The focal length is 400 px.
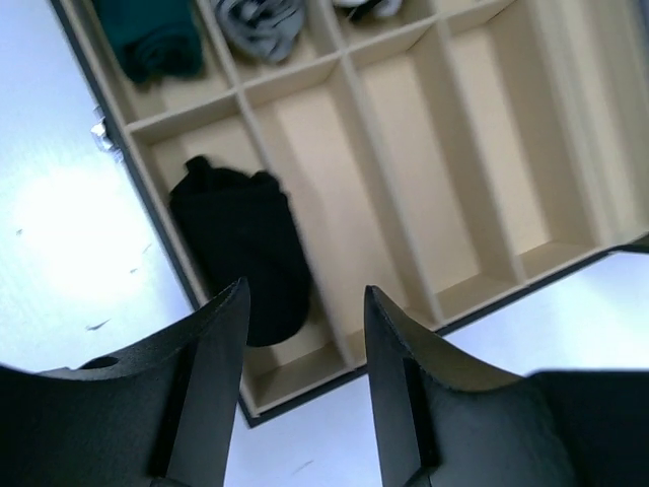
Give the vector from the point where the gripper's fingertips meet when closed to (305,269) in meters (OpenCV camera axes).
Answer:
(-0.004, -0.005, 0.072)

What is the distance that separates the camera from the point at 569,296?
300 mm

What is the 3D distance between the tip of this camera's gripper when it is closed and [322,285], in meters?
0.08

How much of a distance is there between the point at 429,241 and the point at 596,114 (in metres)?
0.12

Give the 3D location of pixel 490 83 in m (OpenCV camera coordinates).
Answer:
(0.114, -0.111, 0.268)

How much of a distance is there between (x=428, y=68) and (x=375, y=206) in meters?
0.09

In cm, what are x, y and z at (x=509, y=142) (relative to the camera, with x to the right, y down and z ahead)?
(13.0, -7.2, 27.6)

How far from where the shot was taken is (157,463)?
7.0 cm

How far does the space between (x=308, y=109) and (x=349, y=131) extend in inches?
1.16

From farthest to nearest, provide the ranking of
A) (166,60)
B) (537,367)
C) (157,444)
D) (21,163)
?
(537,367) → (21,163) → (166,60) → (157,444)

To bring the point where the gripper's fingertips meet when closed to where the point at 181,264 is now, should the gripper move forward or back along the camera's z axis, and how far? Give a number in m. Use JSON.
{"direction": "forward", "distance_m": 0.053}

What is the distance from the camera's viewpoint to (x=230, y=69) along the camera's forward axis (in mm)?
196

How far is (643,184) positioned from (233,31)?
253mm

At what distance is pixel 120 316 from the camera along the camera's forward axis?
0.796 ft

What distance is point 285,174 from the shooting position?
0.25 m

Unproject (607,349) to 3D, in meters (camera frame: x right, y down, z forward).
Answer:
(0.226, 0.082, 0.311)

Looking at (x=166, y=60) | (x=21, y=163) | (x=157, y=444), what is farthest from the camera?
(x=21, y=163)

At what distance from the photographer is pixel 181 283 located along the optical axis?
8.09 inches

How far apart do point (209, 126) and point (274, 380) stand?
0.16m

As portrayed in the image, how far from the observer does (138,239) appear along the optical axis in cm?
24.0

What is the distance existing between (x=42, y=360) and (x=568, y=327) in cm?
36.5

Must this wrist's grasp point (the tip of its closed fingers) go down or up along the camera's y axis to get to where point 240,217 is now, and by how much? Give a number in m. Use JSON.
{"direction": "up", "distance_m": 0.032}

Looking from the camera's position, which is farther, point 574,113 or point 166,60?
point 574,113

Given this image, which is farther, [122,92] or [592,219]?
[592,219]

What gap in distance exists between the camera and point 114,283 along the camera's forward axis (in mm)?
240

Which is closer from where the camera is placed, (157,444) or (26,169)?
(157,444)

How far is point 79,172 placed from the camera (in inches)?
9.09
